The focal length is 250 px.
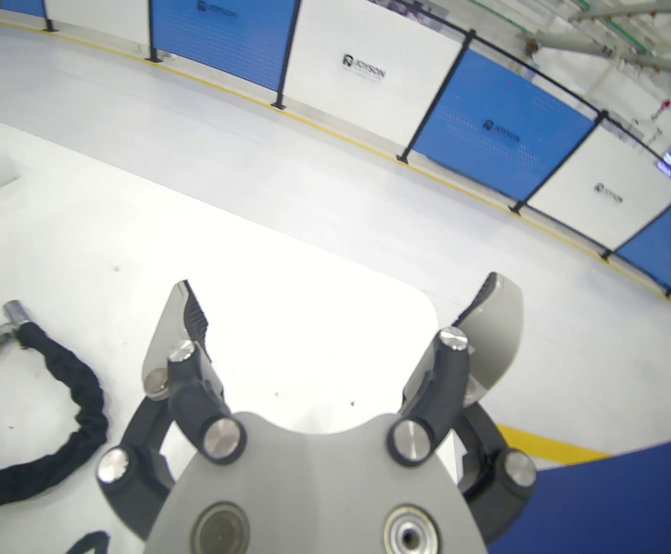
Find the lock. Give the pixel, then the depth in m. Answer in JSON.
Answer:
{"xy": [62, 377], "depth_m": 0.216}

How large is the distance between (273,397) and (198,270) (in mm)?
200

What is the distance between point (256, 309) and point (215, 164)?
64.54 inches

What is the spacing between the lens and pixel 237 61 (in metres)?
2.40

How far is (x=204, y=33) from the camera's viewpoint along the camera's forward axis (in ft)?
7.46

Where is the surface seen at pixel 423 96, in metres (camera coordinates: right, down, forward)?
(0.984, -1.666, 2.287)

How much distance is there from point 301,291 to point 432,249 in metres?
1.63

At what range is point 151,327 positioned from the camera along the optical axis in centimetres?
28.7

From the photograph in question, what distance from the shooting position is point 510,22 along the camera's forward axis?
2254 millimetres

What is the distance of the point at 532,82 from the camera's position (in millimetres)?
2115

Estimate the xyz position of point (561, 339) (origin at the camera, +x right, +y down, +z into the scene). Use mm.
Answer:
(1631, 460, 1572)

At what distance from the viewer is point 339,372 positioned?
32.3 centimetres

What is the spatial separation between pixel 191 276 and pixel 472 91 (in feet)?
9.62

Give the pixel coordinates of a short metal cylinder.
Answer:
(12, 308)

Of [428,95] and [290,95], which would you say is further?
[290,95]

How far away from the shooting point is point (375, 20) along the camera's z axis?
6.574 feet

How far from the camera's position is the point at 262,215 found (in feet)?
4.84

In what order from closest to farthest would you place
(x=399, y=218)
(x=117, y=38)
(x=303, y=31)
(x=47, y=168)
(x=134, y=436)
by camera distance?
1. (x=134, y=436)
2. (x=47, y=168)
3. (x=399, y=218)
4. (x=303, y=31)
5. (x=117, y=38)

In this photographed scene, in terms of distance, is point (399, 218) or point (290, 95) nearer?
point (399, 218)
